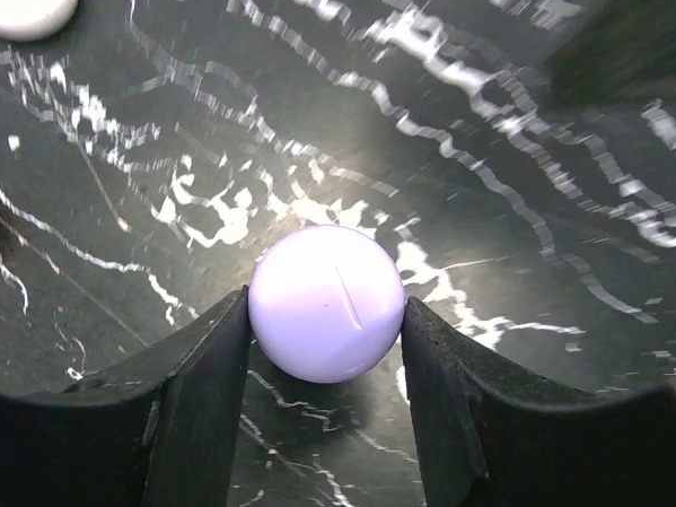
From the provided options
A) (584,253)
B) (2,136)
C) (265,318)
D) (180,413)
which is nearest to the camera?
(180,413)

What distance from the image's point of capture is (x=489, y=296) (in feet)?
0.683

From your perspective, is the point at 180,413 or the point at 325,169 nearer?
the point at 180,413

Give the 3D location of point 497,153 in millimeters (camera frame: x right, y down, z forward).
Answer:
(78, -49, 218)

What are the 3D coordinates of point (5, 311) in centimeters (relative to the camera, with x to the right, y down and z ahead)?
(-14.0, 2.4, 18.2)

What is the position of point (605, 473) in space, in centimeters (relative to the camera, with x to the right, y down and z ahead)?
(2.6, 2.1, 4.2)

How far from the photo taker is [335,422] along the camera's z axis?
0.632ft

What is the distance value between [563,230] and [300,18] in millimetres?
166

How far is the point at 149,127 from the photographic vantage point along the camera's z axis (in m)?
0.199

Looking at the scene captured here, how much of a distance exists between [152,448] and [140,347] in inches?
5.27

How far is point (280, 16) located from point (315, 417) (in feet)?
0.619

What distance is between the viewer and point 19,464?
0.140 feet

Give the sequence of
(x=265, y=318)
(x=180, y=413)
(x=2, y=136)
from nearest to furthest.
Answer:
1. (x=180, y=413)
2. (x=265, y=318)
3. (x=2, y=136)

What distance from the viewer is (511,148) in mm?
219

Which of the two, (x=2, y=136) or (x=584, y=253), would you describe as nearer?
(x=2, y=136)

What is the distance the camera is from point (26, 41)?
0.647 feet

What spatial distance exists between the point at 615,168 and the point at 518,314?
0.305 ft

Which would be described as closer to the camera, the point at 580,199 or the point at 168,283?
the point at 168,283

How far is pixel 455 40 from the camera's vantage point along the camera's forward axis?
223 mm

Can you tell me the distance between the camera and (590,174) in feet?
0.731

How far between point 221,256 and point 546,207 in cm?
15.8

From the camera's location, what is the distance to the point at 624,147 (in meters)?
0.227

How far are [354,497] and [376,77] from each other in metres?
0.193
